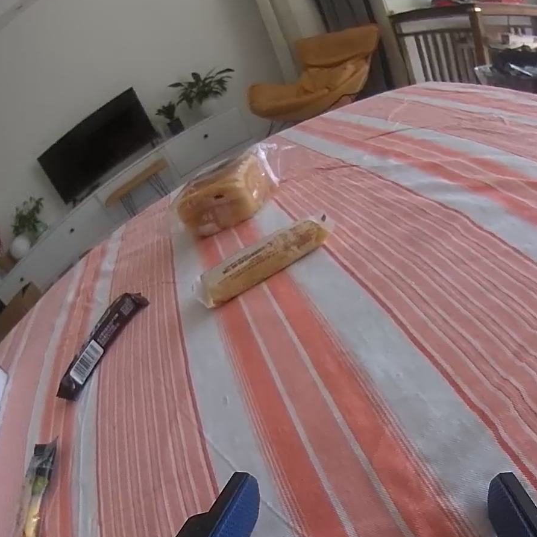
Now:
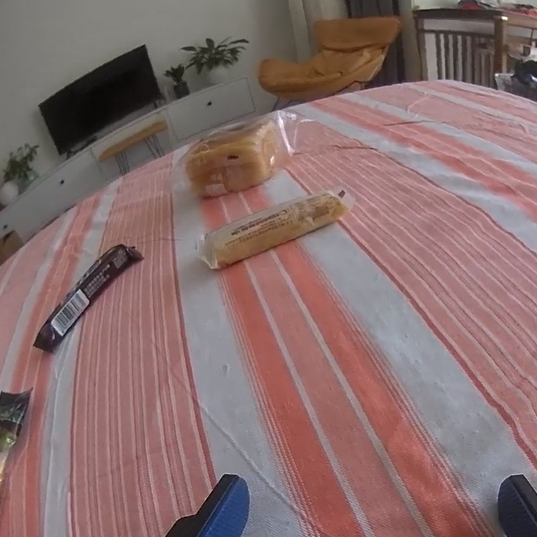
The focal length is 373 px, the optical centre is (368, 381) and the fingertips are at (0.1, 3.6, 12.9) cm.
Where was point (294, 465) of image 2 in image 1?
[289, 485]
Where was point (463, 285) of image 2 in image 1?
[443, 292]
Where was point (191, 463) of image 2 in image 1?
[201, 490]
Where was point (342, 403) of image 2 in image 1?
[329, 423]
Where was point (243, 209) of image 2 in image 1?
[236, 244]
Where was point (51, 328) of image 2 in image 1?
[71, 378]
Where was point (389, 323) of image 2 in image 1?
[371, 341]
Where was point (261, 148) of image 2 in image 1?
[244, 183]
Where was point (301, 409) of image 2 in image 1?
[293, 433]
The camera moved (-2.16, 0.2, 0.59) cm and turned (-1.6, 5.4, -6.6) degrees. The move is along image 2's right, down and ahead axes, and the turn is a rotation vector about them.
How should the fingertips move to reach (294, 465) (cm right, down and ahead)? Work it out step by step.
Same point in image 1: (289, 485)
Lens distortion: small
Corrected for the turn = (289, 485) rotated by (1.6, -5.4, 6.6) degrees = (241, 464)
Disparity in x = 241 - 294 = -53 px
Pixels from centre = 241 - 368 = -127 px
Depth = (focal length * move right - pixels from centre * move ahead) / disparity = (373 * (-2.16) - (-127) * 0.59) / (-53) = (-805.68 - (-74.93)) / (-53) = -730.75 / (-53) = 13.8 cm
Right of the camera = (x - centre x) * depth / focal length = (294 - 368) * 13.8 / 373 = -2.7 cm
Down from the camera = (y - centre y) * depth / focal length = (465 - 381) * 13.8 / 373 = 3.1 cm
Offset = (right, down, depth) - fingertips = (-2.7, 3.1, 13.8) - (0.1, 3.6, 12.9) = (-2.8, -0.5, 0.9) cm
Is that point where the fingertips would close? maybe
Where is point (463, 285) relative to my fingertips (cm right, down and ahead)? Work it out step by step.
Same point in image 1: (443, 292)
Lens distortion: small
Corrected for the turn = (443, 292) rotated by (1.6, -5.4, 6.6) degrees = (418, 290)
Disparity in x = 418 - 463 = -45 px
Pixels from centre = 418 - 368 = 50 px
Depth = (focal length * move right - pixels from centre * move ahead) / disparity = (373 * (-2.16) - 50 * 0.59) / (-45) = (-805.68 - 29.5) / (-45) = -835.18 / (-45) = 18.6 cm
Right of the camera: about 5.0 cm
Down from the camera: about -5.0 cm
Offset = (right, down, depth) - fingertips = (5.0, -5.0, 18.6) - (0.1, 3.6, 12.9) = (4.9, -8.6, 5.7) cm
Is that point where the fingertips would close? no
